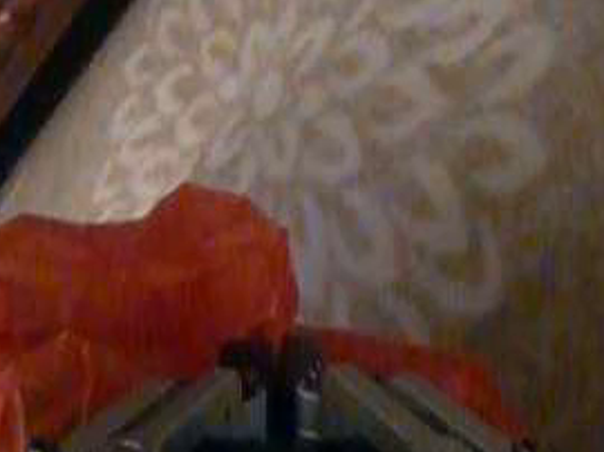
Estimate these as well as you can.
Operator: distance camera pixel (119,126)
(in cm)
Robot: 68.9 cm
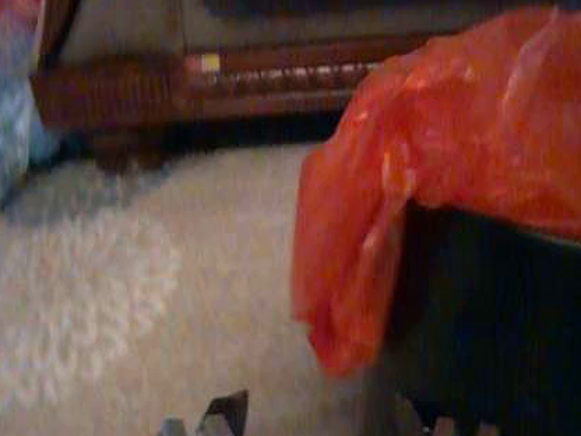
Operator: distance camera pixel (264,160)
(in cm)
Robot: 85.6 cm
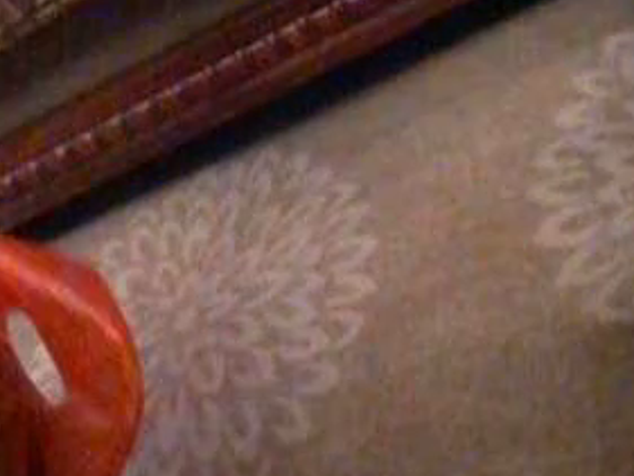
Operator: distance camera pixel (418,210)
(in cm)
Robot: 77.7 cm
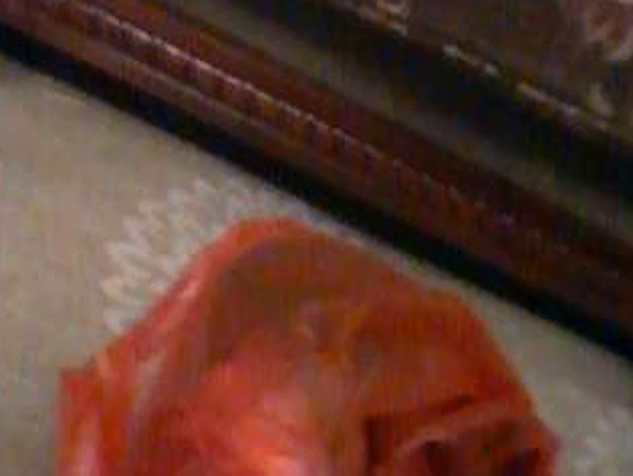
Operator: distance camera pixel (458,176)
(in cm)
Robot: 87.8 cm
